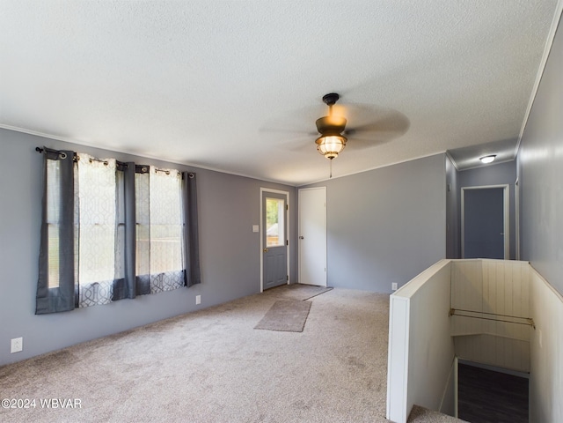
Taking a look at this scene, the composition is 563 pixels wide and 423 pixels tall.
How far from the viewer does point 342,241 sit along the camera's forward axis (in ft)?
19.3

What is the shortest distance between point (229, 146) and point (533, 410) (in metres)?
4.42

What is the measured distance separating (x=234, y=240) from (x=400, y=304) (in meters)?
3.62

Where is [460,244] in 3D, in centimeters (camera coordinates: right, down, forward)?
(410, 75, 646)

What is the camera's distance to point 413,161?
505cm

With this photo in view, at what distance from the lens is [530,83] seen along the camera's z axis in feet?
8.05

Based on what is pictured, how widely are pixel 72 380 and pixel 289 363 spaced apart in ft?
6.18

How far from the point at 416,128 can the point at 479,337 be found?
10.1 ft

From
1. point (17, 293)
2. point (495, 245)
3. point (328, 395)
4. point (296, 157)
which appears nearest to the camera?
point (328, 395)

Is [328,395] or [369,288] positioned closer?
[328,395]

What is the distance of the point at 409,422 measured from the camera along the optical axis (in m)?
1.87

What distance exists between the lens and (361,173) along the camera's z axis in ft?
18.7

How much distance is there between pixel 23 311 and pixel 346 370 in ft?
10.2

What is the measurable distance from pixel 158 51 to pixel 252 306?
3.85m

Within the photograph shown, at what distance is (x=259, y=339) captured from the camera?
3277mm

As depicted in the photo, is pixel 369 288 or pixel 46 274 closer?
pixel 46 274

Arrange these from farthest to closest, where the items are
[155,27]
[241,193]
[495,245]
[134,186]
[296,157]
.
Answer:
[495,245], [241,193], [296,157], [134,186], [155,27]

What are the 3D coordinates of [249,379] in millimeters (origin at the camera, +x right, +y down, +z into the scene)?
(-277, 1446, 2438)

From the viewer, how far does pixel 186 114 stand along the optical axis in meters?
2.61

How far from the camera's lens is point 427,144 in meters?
4.16

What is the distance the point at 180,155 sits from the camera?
387 cm

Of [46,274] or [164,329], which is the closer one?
[46,274]

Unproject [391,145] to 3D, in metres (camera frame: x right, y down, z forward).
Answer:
(1.60, -0.95, 4.11)
